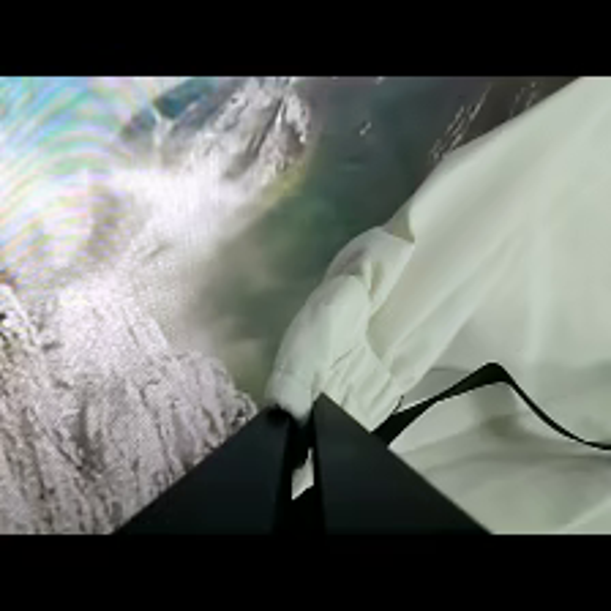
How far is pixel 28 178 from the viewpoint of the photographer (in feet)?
0.70

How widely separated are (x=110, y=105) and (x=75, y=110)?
0.038 feet

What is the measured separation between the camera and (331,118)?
248 millimetres

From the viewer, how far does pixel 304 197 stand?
0.25 metres

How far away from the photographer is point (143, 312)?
241 millimetres

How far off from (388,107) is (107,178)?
4.40 inches

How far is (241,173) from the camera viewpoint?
0.789ft

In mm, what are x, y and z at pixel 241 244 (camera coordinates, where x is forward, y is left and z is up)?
(248, 16, 27)

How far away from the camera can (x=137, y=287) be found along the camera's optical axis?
23.8 centimetres

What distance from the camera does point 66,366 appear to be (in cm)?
23.6

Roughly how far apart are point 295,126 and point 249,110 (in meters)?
0.02

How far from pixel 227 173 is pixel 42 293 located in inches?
3.07

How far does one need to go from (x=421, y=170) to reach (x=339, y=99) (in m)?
0.05

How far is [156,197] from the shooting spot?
0.759 ft

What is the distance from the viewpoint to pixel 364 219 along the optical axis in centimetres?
26.3

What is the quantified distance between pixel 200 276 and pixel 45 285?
55 millimetres

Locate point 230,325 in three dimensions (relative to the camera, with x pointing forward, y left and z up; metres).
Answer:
(0.254, 0.021, -0.004)

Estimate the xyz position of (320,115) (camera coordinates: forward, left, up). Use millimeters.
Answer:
(246, -13, 75)
